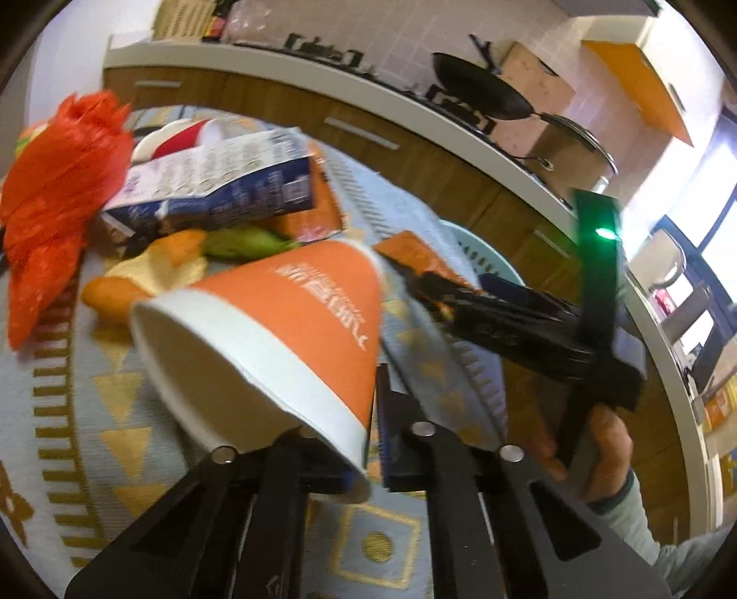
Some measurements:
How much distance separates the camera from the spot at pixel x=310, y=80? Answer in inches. 14.4 in.
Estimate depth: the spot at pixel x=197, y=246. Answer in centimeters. 12.9 cm.
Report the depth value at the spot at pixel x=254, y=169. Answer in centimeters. 13.3 cm.
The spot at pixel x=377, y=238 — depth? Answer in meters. 0.260 m.
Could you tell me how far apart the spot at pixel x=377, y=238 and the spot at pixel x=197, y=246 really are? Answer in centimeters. 16.7 cm.
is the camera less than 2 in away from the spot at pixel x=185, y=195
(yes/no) No.
